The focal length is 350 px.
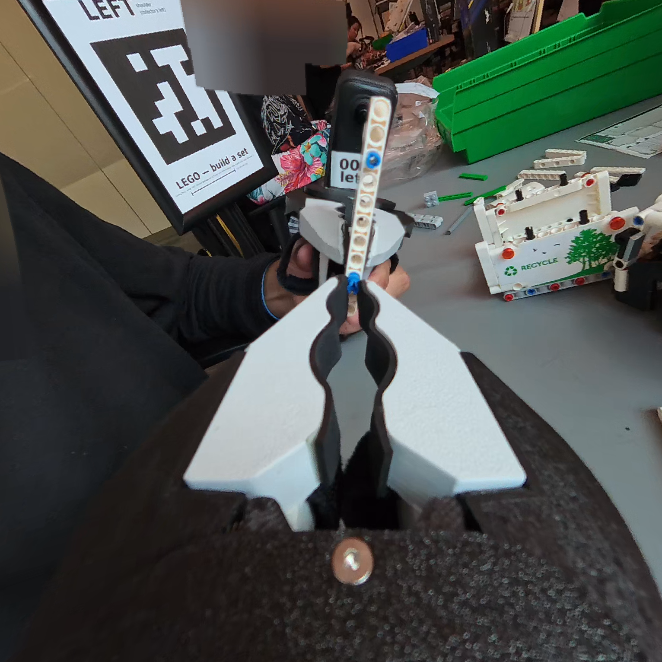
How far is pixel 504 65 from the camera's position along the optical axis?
0.56 metres

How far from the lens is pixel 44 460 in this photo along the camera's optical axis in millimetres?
245

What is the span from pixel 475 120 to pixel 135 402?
1.733 feet

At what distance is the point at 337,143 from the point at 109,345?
0.26 m

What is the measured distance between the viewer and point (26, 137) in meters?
1.84

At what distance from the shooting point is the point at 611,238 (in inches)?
8.28

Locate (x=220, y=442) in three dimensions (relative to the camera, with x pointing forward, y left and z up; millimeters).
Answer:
(74, 22, -22)

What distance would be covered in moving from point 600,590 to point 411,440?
1.37 inches

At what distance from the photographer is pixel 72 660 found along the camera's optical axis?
0.04m

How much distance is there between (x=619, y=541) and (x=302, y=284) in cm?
22.1

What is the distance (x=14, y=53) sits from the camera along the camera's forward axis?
184.3 cm

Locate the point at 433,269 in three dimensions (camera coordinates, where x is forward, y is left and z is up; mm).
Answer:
(340, -105, 62)

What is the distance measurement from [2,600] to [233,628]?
256mm

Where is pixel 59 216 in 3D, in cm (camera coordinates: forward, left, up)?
(37.1, 26.9, 11.6)

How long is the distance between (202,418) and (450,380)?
58 mm

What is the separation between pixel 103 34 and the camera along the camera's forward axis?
457 mm

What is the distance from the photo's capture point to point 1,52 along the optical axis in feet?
5.88

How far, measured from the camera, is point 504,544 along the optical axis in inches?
2.10
